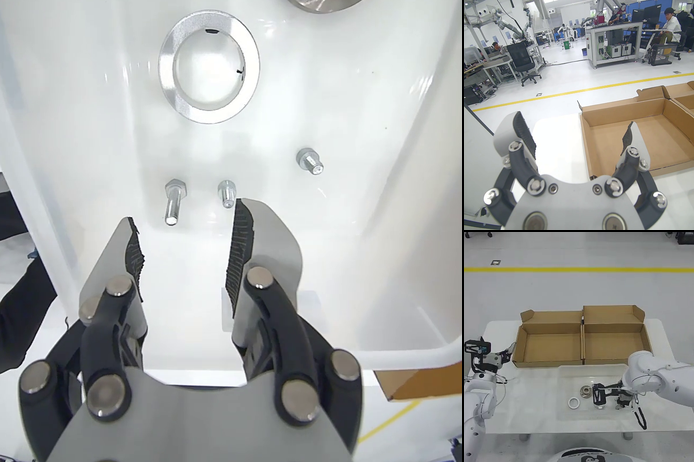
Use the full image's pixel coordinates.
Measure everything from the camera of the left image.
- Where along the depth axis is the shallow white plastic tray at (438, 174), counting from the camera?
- Roughly 179mm from the viewpoint.
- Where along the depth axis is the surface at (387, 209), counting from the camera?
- Roughly 194mm from the viewpoint.
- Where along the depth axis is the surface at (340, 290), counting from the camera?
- Roughly 247mm from the viewpoint.
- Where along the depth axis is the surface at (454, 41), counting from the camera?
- Roughly 130mm from the viewpoint.
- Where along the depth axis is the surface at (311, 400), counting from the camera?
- Roughly 58mm from the viewpoint.
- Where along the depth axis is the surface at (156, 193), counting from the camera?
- Roughly 175mm from the viewpoint.
